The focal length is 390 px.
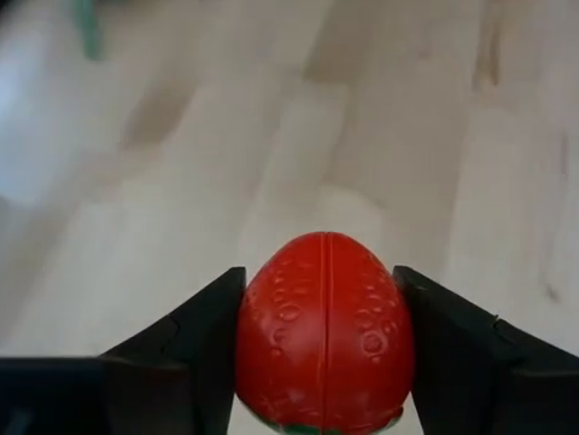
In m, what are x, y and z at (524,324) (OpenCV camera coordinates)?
(0.141, 0.064, 0.236)

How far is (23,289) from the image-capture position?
0.288m

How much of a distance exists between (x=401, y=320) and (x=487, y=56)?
0.329 meters

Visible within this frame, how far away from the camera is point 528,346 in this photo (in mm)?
65

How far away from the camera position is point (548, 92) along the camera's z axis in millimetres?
308

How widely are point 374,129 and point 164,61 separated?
8.63 inches

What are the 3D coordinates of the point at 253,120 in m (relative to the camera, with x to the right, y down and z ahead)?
(-0.031, -0.083, 0.333)

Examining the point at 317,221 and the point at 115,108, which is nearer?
the point at 317,221

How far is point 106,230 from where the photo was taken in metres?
0.302

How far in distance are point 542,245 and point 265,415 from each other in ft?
0.814

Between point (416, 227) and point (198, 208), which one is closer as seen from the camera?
point (416, 227)

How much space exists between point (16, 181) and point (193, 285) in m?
0.202

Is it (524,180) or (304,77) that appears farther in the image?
(304,77)

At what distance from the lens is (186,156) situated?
32.5cm

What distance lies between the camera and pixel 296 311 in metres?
0.078

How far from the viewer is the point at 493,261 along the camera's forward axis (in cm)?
25.5

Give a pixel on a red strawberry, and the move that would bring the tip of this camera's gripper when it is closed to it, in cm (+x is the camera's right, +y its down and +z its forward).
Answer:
(326, 332), offset (0.0, 0.2, -3.5)

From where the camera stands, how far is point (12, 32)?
1.433ft
